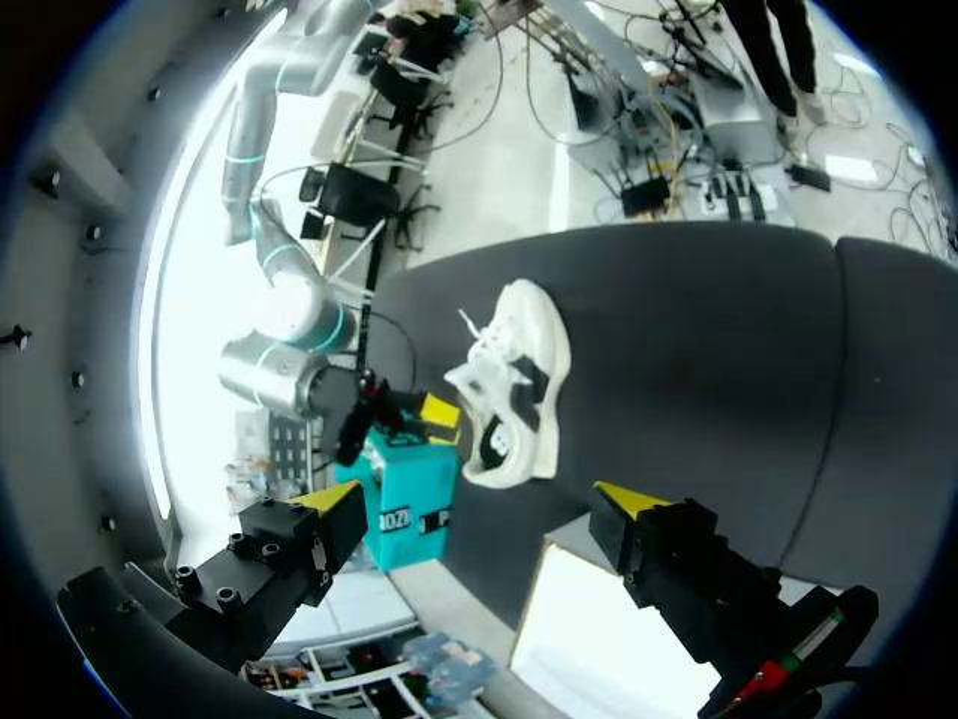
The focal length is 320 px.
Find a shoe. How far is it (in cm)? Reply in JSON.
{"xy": [514, 373], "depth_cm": 38.5}
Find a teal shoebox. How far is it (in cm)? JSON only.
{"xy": [407, 478], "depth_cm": 54.4}
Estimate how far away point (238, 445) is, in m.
2.31
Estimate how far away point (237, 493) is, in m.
2.50
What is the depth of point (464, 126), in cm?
212.9
